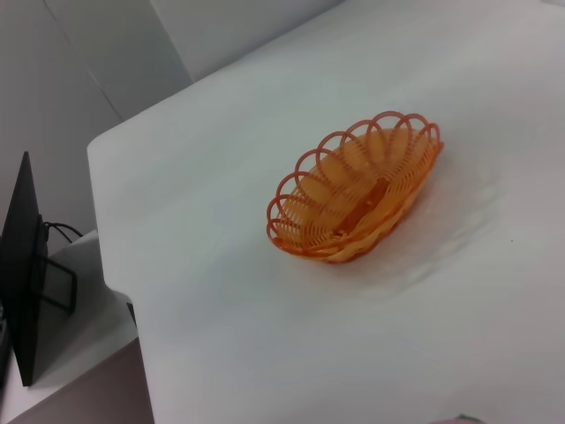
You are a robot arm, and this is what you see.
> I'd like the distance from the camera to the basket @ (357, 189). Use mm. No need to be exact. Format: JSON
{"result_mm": 515}
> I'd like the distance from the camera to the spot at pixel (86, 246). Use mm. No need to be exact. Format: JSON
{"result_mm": 1015}
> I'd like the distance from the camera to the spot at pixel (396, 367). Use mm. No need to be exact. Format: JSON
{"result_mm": 387}
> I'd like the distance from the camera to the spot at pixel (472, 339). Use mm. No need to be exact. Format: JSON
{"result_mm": 381}
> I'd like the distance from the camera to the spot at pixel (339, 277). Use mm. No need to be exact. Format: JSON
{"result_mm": 465}
